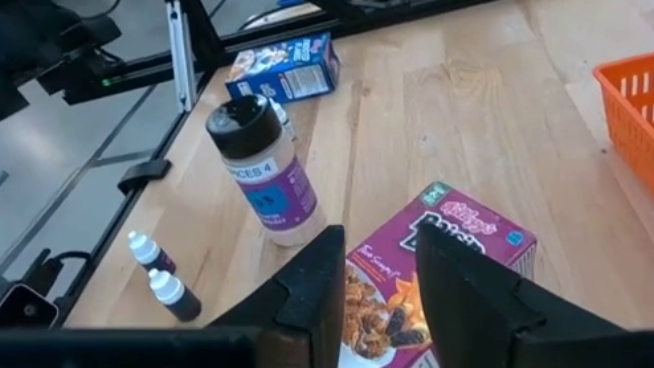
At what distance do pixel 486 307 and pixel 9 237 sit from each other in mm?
2468

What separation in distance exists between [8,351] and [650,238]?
0.978ft

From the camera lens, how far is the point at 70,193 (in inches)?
84.53

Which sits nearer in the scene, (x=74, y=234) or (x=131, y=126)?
(x=74, y=234)

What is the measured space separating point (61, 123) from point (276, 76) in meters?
2.94

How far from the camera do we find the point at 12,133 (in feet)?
9.82

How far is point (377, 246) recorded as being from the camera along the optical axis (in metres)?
0.25

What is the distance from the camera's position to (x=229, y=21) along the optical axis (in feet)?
10.03

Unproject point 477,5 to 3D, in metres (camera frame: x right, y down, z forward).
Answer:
(0.190, -0.225, 0.524)

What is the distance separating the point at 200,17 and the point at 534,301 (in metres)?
0.61

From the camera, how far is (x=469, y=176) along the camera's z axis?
0.32 m

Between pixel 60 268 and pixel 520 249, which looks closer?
pixel 520 249

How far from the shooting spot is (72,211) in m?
2.02

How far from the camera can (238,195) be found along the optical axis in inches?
15.67

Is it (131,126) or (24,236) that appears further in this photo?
(131,126)

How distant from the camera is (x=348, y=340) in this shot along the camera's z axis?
213mm

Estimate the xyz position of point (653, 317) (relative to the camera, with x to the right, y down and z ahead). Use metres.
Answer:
(0.166, 0.068, 0.214)

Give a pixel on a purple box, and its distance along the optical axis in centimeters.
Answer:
(393, 250), 24.2 centimeters
